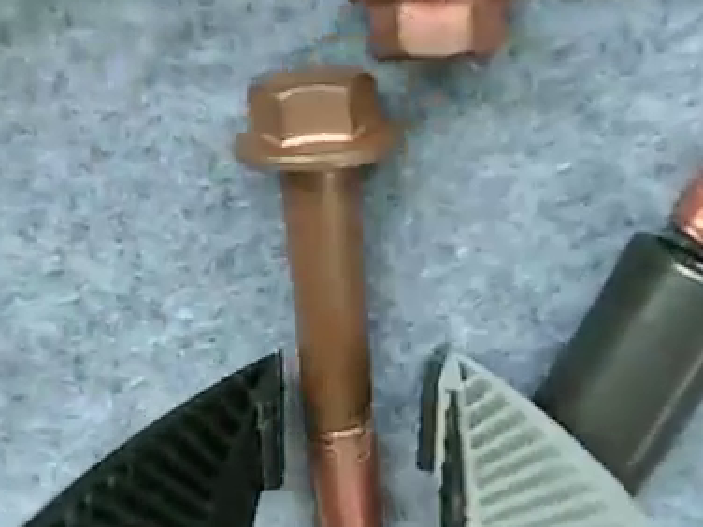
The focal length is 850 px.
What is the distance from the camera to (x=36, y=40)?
0.104m

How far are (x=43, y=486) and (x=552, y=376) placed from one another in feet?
0.250

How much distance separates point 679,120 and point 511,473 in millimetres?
50

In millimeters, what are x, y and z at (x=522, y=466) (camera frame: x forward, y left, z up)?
(95, -19, -22)

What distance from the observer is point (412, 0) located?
8.8 cm

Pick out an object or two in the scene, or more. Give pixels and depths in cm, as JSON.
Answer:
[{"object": "copper bolt", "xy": [328, 253], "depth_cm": 10.4}]

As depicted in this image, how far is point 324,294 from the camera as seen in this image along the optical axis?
0.106 meters

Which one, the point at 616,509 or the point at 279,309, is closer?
the point at 616,509

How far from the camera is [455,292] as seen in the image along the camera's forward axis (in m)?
0.117

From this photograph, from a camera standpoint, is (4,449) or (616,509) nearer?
(616,509)

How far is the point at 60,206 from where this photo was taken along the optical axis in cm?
11.1

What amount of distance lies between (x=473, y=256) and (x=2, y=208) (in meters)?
0.064

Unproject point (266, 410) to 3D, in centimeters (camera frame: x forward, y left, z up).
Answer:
(11.2, 1.1, -1.9)

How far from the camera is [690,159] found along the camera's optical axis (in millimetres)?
110

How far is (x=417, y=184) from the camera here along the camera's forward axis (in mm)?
111

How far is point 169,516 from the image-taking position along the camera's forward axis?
9.3 cm

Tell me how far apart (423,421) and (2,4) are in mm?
77
